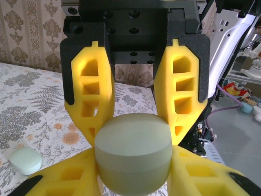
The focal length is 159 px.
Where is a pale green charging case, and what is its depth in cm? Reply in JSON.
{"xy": [132, 157], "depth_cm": 6.4}
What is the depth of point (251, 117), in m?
0.689
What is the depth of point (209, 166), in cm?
6.7
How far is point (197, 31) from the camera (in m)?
0.093
